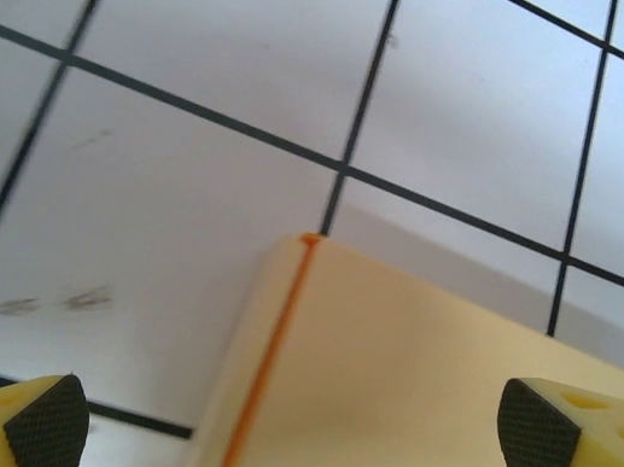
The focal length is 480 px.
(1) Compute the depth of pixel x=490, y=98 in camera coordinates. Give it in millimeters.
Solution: That's 196 mm.
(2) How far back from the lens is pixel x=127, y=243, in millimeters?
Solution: That's 148 mm.
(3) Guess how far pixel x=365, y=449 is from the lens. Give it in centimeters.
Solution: Maybe 12.2 cm.
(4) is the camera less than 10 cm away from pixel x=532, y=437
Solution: Yes.
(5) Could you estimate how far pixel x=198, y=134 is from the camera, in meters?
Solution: Its depth is about 0.159 m.
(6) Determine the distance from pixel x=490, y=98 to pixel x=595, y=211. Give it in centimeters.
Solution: Approximately 6.6 cm.
